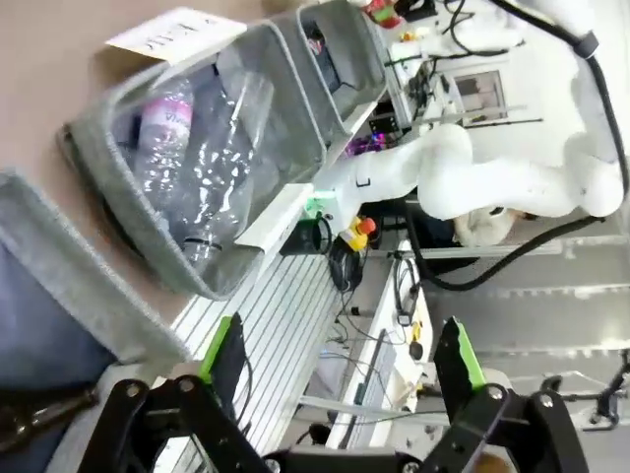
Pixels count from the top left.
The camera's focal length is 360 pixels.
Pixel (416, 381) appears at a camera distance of 1076 mm.
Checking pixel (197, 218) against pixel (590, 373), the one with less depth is pixel (197, 218).
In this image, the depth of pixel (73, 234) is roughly 196 mm.
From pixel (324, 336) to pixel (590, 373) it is 1998 mm.
